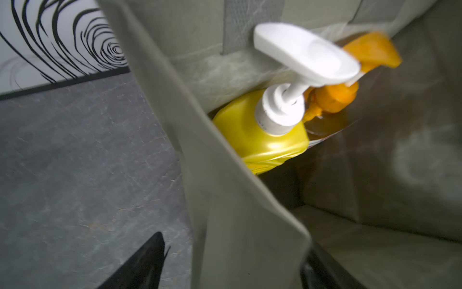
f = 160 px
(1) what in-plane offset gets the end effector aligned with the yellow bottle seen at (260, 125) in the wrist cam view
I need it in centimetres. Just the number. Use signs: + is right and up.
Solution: [2.6, 4.2]
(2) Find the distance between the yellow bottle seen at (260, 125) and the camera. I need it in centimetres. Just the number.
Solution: 13.3
